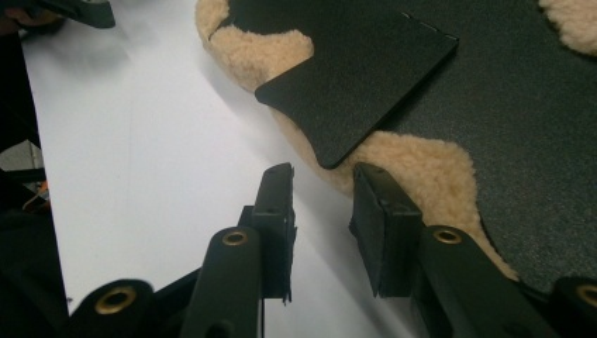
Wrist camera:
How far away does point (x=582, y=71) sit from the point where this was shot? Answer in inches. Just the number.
3.9
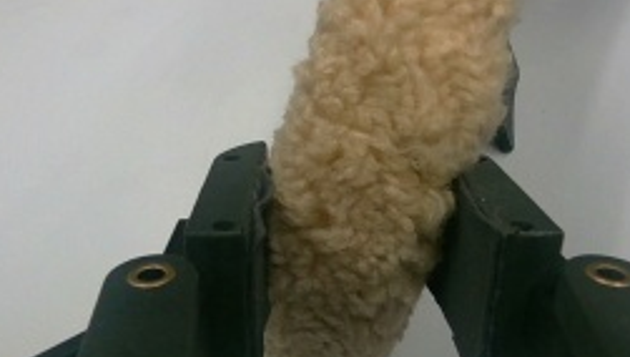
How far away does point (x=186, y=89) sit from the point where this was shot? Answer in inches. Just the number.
11.0
